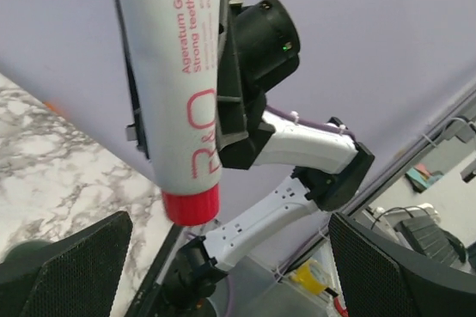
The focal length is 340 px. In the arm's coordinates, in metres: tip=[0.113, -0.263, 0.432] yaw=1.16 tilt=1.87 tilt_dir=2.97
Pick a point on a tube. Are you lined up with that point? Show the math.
Tube: at (169, 3)
Going straight down, the gripper lands: below the picture
Offset right in the picture ≈ -0.064 m
Offset up in the picture ≈ -0.007 m, after correcting for the viewing angle (in raw pixels, the point is above the landing spot)
Picture right, in the arm's axes = (cos(yaw), sin(yaw)) = (cos(1.16), sin(1.16)) = (0.399, 0.917)
Picture up, in the arm's axes = (-sin(yaw), cos(yaw)) = (-0.917, 0.399)
Move = offset right × picture right + offset up × picture up = -0.064 × (0.399, 0.917) + (-0.007) × (-0.917, 0.399) = (-0.019, -0.061) m
Target = tip + move = (0.113, -0.263) + (-0.019, -0.061) = (0.094, -0.324) m
Length of the move = √((-0.019)² + (-0.061)²) = 0.064 m
Lined up (within 0.02 m)? 0.064 ≥ 0.02, so no
